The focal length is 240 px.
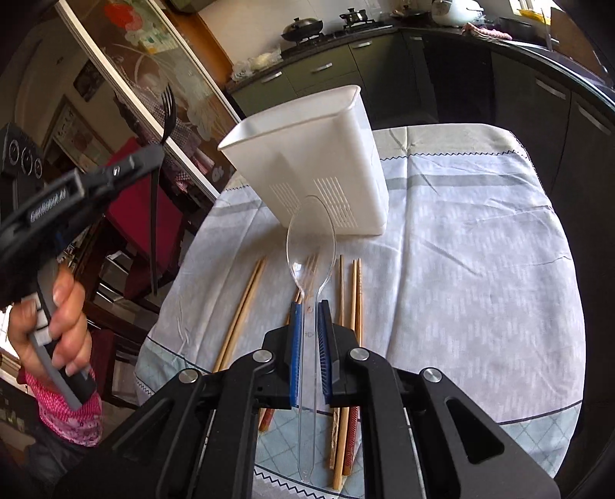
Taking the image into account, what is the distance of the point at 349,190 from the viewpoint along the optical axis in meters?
0.210

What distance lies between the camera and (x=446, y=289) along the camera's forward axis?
0.195m

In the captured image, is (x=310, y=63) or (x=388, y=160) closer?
(x=388, y=160)

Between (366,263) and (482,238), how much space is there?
136 mm

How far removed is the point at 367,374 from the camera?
2.73 inches

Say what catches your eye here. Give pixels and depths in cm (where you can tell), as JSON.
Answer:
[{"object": "clear spoon", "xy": [311, 238]}, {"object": "white caddy", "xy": [307, 161], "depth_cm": 19.3}, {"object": "cloth-covered desk", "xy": [480, 238], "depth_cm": 20.3}]

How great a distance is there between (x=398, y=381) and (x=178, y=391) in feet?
0.240

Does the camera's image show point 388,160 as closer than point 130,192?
Yes

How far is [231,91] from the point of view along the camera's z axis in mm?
1287

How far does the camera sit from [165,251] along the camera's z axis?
1028mm

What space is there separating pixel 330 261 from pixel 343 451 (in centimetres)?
17.1

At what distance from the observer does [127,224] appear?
2.594 ft

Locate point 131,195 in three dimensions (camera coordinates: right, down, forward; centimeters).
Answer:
(-77.8, -25.7, 82.6)

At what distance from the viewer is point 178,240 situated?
1158 millimetres

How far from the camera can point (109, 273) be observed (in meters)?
2.218

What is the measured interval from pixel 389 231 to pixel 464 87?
1.127m

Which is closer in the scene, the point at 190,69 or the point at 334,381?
the point at 334,381

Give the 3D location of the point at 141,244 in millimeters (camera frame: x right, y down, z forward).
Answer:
(-727, -41, 864)
